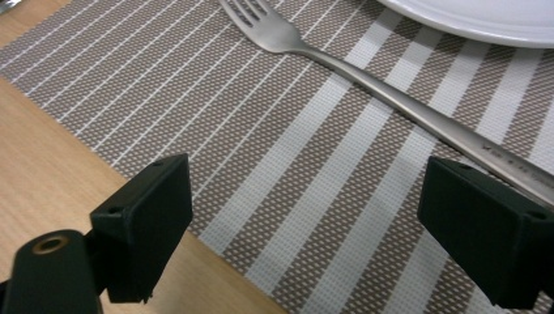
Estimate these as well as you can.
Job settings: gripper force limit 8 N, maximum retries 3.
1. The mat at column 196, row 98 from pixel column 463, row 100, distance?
0.124 m
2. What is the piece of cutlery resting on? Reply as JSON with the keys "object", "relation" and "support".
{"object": "fork", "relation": "on", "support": "striped placemat"}
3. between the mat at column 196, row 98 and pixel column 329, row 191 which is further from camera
the mat at column 196, row 98
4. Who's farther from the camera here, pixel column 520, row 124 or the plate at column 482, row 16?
the plate at column 482, row 16
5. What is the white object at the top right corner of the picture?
Part of a white plate
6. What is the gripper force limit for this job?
The gripper force limit is 8 N.
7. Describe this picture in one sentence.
A metal fork lies on a striped grey and white placemat beside a white plate on a wooden surface, with black gripper fingers at the left and right edges.
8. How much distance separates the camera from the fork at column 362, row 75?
0.131 m
